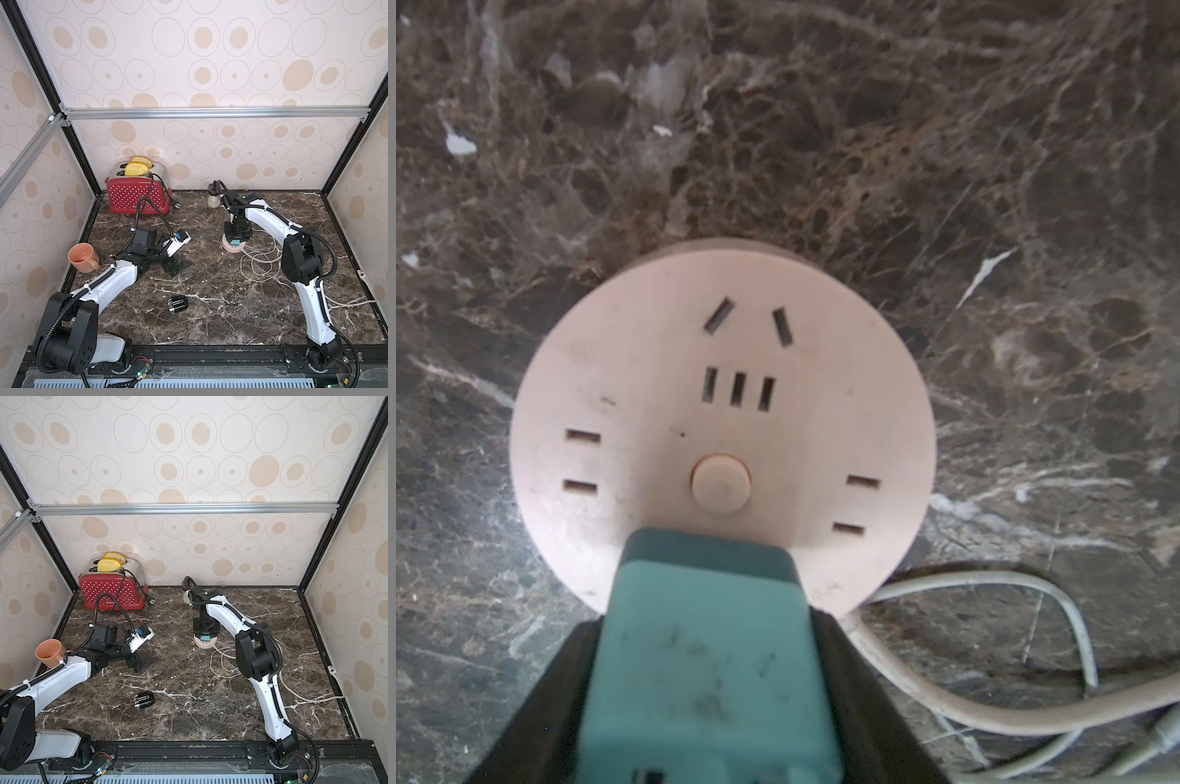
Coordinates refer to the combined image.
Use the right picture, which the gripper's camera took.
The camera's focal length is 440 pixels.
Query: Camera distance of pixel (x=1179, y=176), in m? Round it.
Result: About 0.13 m
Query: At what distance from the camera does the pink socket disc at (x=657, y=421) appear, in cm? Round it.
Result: About 9 cm
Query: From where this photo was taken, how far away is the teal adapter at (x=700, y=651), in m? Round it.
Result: About 0.07 m
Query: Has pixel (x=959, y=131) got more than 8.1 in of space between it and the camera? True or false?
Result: False
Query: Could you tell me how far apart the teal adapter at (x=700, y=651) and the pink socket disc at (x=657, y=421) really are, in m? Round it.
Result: About 0.04 m
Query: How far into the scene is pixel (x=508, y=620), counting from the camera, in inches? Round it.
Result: About 6 in
